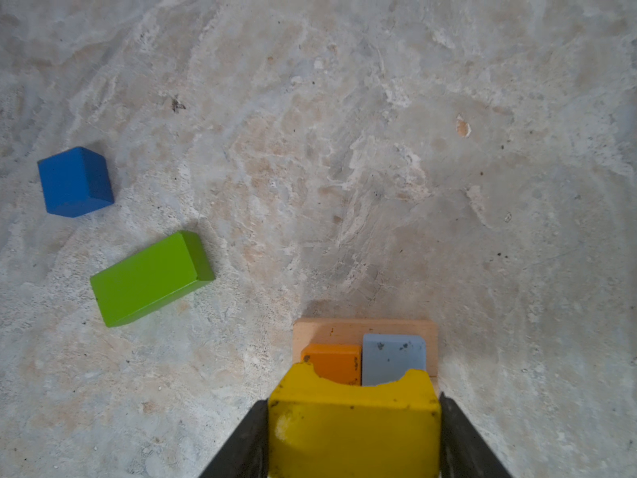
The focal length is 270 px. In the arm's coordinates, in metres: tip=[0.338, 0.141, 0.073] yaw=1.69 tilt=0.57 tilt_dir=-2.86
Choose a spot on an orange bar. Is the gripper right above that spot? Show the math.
Orange bar: at (334, 360)
Where the gripper would land: (351, 415)
Offset right in the picture: about -0.012 m
Offset up in the picture: about 0.009 m
Picture right, in the arm's axes = (cos(yaw), sin(yaw)) = (cos(1.69), sin(1.69)) = (-0.119, 0.993)
Picture up, in the arm's axes = (-sin(yaw), cos(yaw)) = (-0.993, -0.119)
Move = offset right * picture right + offset up * picture up = -0.012 * (-0.119, 0.993) + 0.009 * (-0.993, -0.119) = (-0.008, -0.013) m
New position = tip + move = (0.338, 0.141) + (-0.008, -0.013) = (0.330, 0.128) m
Distance to move = sqrt((-0.008)^2 + (-0.013)^2) = 0.015 m
Lined up (within 0.02 m)? 0.015 < 0.02, so yes
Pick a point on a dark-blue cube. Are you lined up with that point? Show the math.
Dark-blue cube: at (74, 173)
Where the gripper would land: (351, 415)
Offset right in the picture: about -0.165 m
Offset up in the picture: about 0.103 m
Picture right, in the arm's axes = (cos(yaw), sin(yaw)) = (cos(1.69), sin(1.69)) = (-0.119, 0.993)
Picture up, in the arm's axes = (-sin(yaw), cos(yaw)) = (-0.993, -0.119)
Move = offset right * picture right + offset up * picture up = -0.165 * (-0.119, 0.993) + 0.103 * (-0.993, -0.119) = (-0.083, -0.176) m
New position = tip + move = (0.338, 0.141) + (-0.083, -0.176) = (0.255, -0.035) m
Distance to move = sqrt((-0.083)^2 + (-0.176)^2) = 0.195 m
Lined up (within 0.02 m)? 0.195 >= 0.02, so no
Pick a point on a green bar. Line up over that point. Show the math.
Green bar: at (165, 271)
Where the gripper would land: (351, 415)
Offset right in the picture: about -0.108 m
Offset up in the picture: about 0.050 m
Picture right, in the arm's axes = (cos(yaw), sin(yaw)) = (cos(1.69), sin(1.69)) = (-0.119, 0.993)
Picture up, in the arm's axes = (-sin(yaw), cos(yaw)) = (-0.993, -0.119)
Move = offset right * picture right + offset up * picture up = -0.108 * (-0.119, 0.993) + 0.050 * (-0.993, -0.119) = (-0.037, -0.113) m
New position = tip + move = (0.338, 0.141) + (-0.037, -0.113) = (0.301, 0.028) m
Distance to move = sqrt((-0.037)^2 + (-0.113)^2) = 0.119 m
Lined up before the move (within 0.02 m)? 0.119 >= 0.02, so no
